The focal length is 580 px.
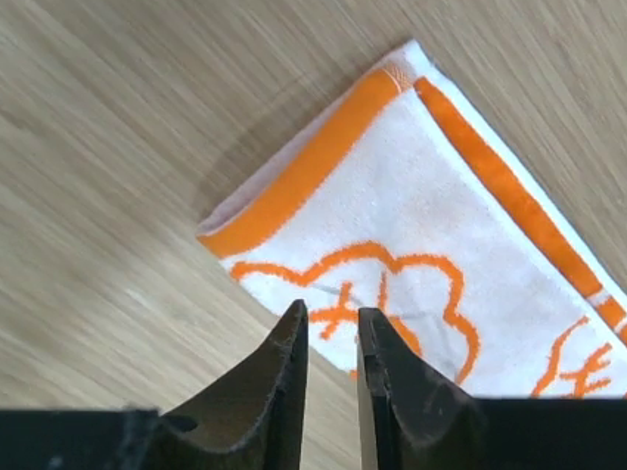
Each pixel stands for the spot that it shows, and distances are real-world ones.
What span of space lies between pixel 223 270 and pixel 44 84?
0.100 meters

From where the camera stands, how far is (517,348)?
303 millimetres

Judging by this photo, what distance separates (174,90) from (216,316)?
0.328ft

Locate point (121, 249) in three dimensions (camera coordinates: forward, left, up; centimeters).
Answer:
(24.7, 8.0, -0.6)

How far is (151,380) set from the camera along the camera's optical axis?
0.270m

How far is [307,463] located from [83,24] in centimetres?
23.1

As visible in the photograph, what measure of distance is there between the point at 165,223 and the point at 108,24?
0.079 meters

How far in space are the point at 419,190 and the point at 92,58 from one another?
144 millimetres

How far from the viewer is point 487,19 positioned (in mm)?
245

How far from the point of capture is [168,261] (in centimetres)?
25.3

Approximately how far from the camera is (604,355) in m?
0.315

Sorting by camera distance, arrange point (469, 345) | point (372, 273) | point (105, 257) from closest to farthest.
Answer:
1. point (105, 257)
2. point (372, 273)
3. point (469, 345)

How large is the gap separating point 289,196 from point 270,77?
5.0 cm

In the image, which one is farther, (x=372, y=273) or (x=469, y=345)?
(x=469, y=345)

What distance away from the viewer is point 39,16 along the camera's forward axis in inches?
8.38

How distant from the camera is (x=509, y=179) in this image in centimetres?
27.0

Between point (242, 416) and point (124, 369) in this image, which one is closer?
point (242, 416)

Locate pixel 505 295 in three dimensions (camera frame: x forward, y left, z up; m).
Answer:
(0.290, -0.098, -0.031)

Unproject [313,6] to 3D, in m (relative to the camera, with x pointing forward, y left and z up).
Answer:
(0.230, 0.000, 0.090)

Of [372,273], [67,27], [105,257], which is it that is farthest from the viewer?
[372,273]

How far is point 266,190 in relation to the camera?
24.9cm

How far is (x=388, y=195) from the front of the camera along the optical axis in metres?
0.259

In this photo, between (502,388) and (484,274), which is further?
(502,388)
